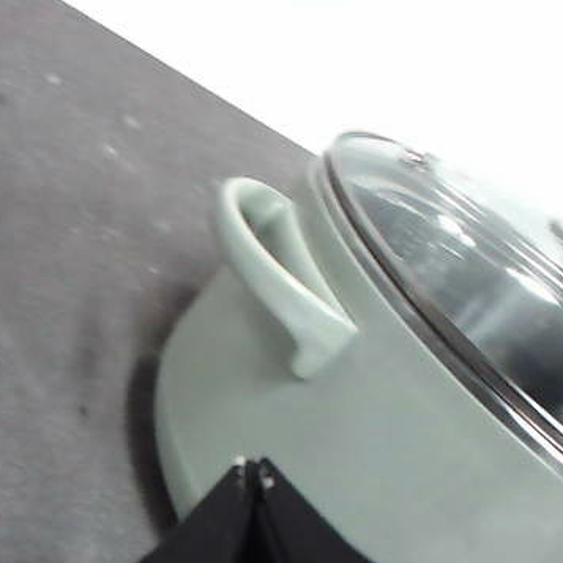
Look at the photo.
What's the z-distance of the pot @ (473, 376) from the camera?
=> 190 millimetres
How should I move, left or right, to get my gripper in line with the pot?
=> Right
